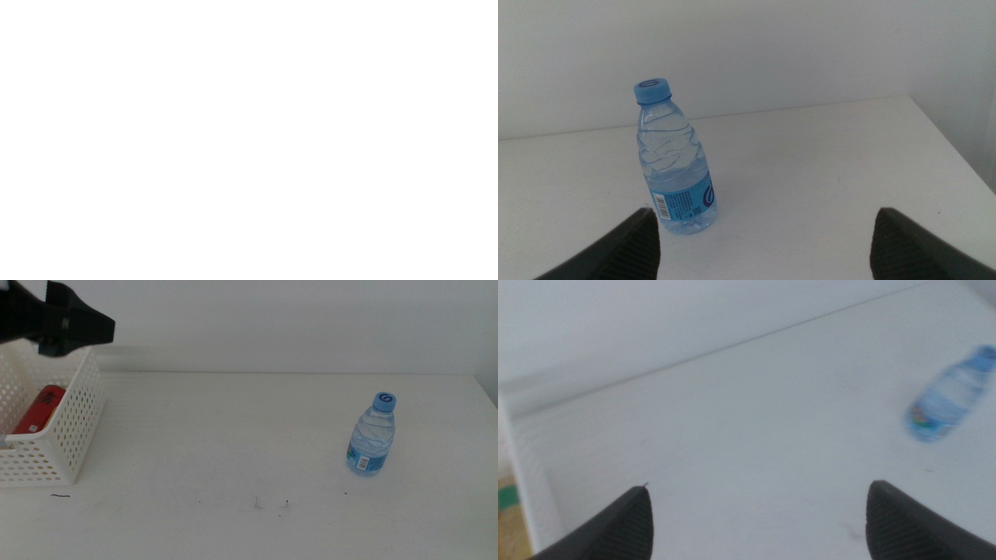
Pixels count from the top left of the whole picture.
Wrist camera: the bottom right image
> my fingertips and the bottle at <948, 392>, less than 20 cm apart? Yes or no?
No
